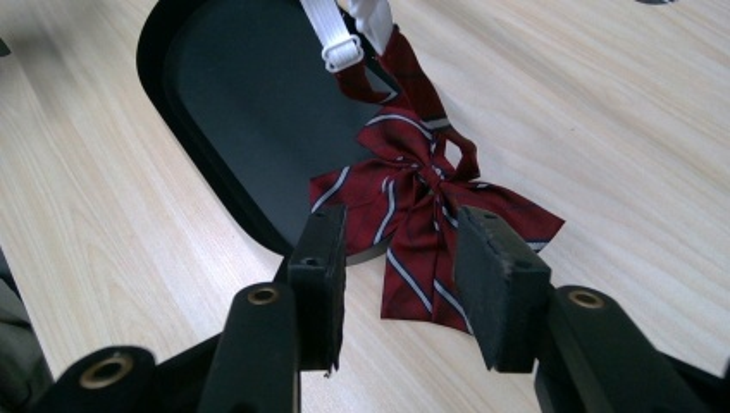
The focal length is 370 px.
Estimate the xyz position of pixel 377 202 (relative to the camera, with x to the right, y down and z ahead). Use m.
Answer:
(0.009, -0.003, 0.239)

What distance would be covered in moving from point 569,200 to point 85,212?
0.369 meters

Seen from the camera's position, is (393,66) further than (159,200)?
No

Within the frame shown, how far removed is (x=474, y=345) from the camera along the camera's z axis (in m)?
0.218

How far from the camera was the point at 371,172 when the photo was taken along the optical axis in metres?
0.244

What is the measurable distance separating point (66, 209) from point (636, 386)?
395mm

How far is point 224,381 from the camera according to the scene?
0.051 m

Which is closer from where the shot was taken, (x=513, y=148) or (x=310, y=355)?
(x=310, y=355)

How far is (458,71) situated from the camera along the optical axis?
0.888ft

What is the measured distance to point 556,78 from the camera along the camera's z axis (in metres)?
0.253

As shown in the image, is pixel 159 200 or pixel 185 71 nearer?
pixel 159 200

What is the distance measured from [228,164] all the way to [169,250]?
0.079 meters

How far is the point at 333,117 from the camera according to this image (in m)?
0.282

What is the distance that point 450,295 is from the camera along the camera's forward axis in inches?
8.42

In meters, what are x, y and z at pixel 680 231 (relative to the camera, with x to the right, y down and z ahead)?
(0.181, 0.014, 0.212)

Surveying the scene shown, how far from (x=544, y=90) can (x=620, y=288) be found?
134 millimetres

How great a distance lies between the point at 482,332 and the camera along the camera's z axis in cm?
8.3

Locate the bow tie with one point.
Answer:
[422,198]
